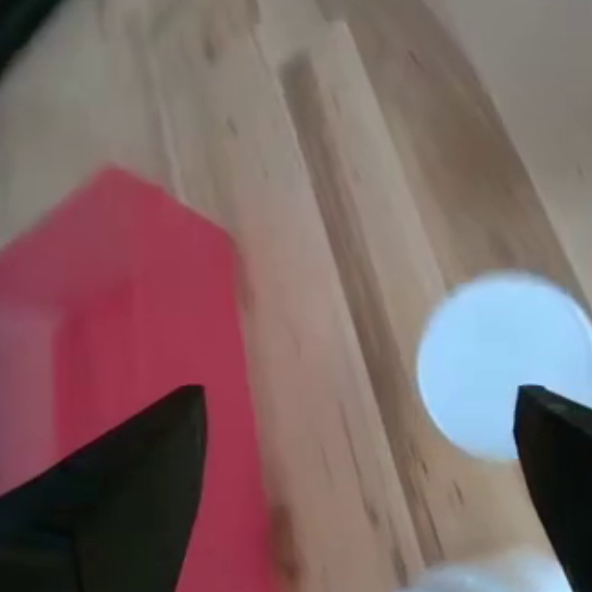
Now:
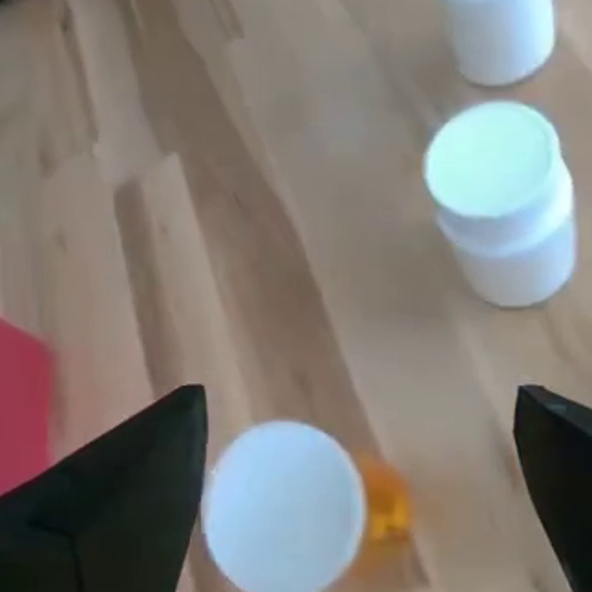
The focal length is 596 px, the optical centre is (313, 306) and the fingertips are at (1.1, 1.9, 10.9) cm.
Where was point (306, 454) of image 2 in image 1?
[530, 308]
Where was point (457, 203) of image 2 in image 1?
out of view
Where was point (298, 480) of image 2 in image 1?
[522, 336]
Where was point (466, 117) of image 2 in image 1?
out of view
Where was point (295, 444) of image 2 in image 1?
[517, 299]
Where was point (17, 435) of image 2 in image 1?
[211, 319]
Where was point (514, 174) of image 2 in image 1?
out of view
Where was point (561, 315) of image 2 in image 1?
out of view
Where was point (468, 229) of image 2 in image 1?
out of view
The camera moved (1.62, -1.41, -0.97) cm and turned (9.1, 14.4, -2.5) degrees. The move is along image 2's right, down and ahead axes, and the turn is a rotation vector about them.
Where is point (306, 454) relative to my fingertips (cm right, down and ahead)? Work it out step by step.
Same point in image 1: (530, 308)
Lens distortion: small
With the camera's turn undone = (530, 308) rotated by (-9.1, -14.4, 2.5) degrees = (371, 407)
Shift in x = 371 - 306 = 65 px
Pixels from centre = 371 - 313 = 58 px
Depth = (focal length * move right - pixels from centre * move ahead) / shift = (596 * 1.62 - 58 * (-0.97)) / 65 = (965.52 - (-56.26)) / 65 = 1021.78 / 65 = 15.7 cm
Right of the camera = (x - centre x) * depth / focal length = (306 - 313) * 15.7 / 596 = -0.2 cm
Down from the camera = (y - centre y) * depth / focal length = (454 - 306) * 15.7 / 596 = 3.9 cm
From the fingertips = (right, down, depth) - fingertips = (-0.2, 3.9, 15.7) - (1.1, 1.9, 10.9) = (-1.3, 2.0, 4.8) cm
Between the fingers? no
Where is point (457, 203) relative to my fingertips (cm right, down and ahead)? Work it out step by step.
Same point in image 1: out of view, so can't triangulate
Estimated depth: about 15.8 cm
Right of the camera = (x - centre x) * depth / focal length = (457 - 313) * 15.8 / 596 = 3.8 cm
Down from the camera = (y - centre y) * depth / focal length = (203 - 306) * 15.8 / 596 = -2.7 cm
From the fingertips = (right, down, depth) - fingertips = (3.8, -2.7, 15.8) - (1.1, 1.9, 10.9) = (2.7, -4.6, 4.9) cm
Between the fingers? no
